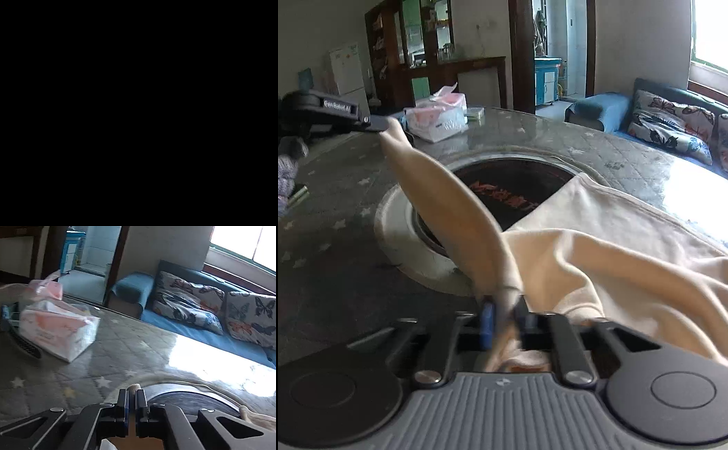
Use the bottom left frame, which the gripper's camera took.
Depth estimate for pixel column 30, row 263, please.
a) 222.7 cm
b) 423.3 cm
a)
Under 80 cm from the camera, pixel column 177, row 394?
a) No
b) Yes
b)
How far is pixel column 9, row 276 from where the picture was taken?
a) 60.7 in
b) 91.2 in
b)
